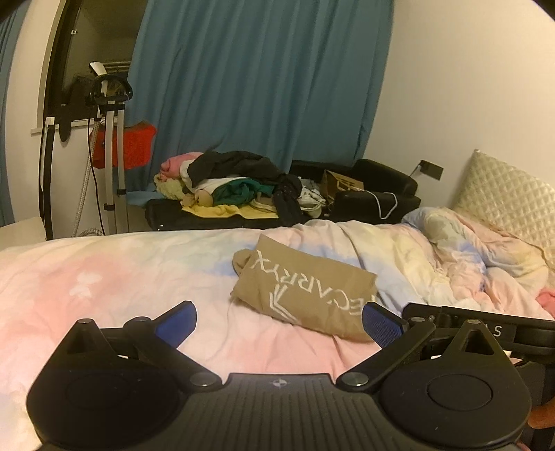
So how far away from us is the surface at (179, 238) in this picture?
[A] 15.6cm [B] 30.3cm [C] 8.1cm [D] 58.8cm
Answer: [D] 58.8cm
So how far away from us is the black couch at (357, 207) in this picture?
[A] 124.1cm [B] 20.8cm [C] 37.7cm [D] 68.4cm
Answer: [A] 124.1cm
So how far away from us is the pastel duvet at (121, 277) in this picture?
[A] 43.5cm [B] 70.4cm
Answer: [A] 43.5cm
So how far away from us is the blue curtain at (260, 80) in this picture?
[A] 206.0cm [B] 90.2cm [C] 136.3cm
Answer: [C] 136.3cm
